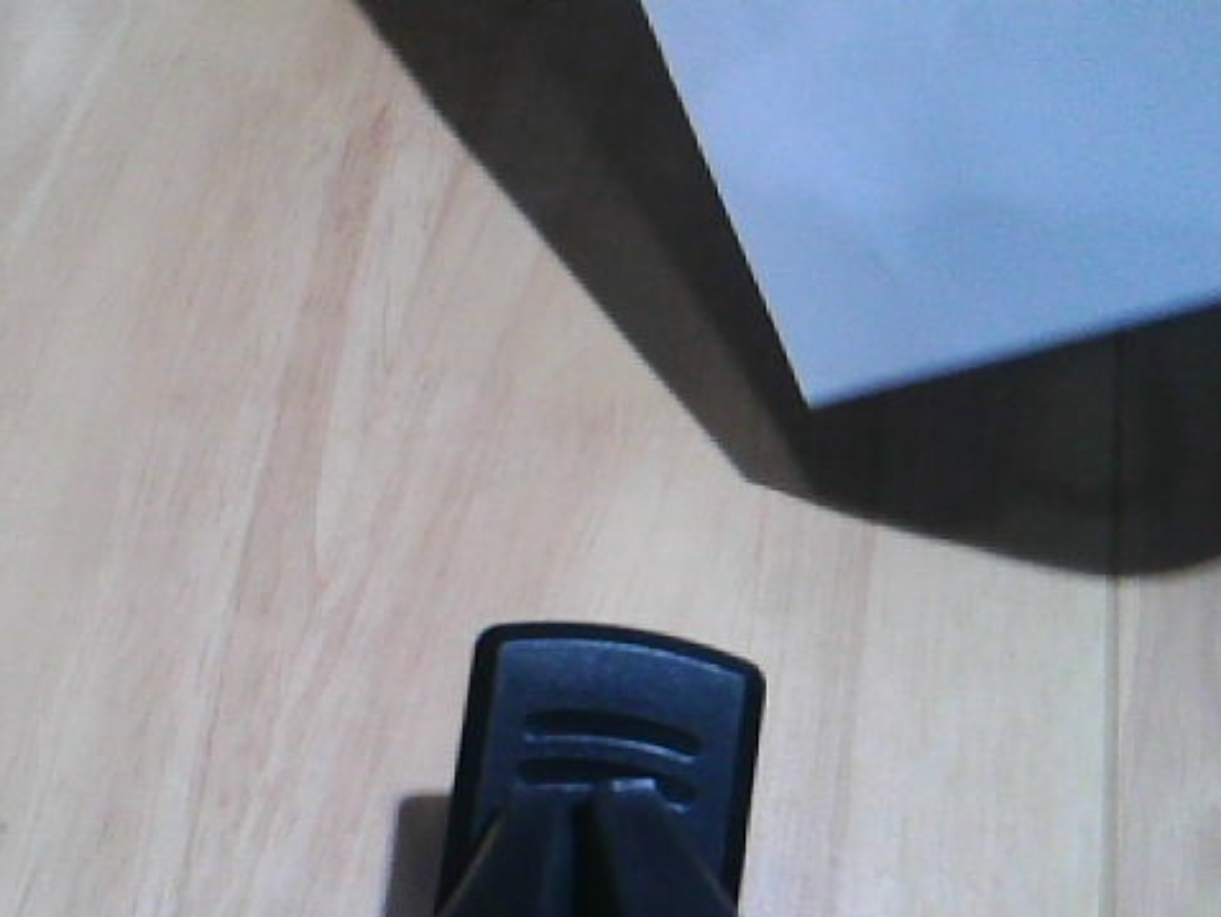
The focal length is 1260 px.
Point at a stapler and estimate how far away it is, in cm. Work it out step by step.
Position in the image: (614, 729)
Opposite edges: (458, 759), (752, 793)
Span in the image = √((752 − 458)² + (793 − 759)²) = 296 px
True span ≈ 3.0 cm
Distance from the camera = focal length × true span / span in the image = 1260 × 3.0 / 296 = 12.8 cm
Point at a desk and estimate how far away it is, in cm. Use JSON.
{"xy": [177, 512], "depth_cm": 22.9}
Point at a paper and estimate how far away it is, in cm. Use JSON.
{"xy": [1017, 180], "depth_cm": 18.4}
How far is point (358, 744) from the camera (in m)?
0.215
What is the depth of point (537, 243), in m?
0.257
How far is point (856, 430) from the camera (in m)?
0.246
